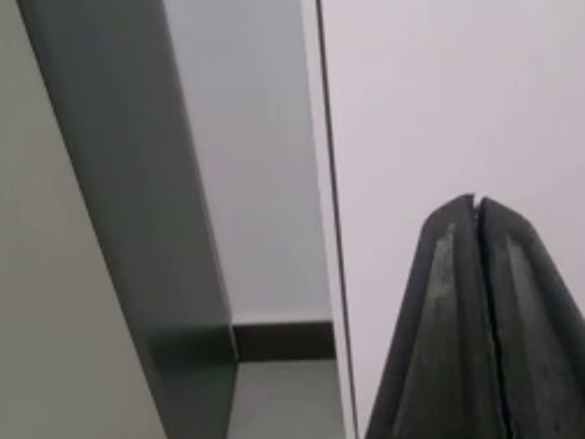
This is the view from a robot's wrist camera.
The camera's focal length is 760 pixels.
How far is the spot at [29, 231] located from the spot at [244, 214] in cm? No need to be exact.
35 cm
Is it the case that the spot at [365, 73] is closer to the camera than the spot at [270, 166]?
yep
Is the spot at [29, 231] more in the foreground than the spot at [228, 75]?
yep
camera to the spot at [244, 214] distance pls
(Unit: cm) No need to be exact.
93 cm
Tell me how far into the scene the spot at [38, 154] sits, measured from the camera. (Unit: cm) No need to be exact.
57 cm
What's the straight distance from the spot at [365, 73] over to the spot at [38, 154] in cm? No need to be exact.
24 cm
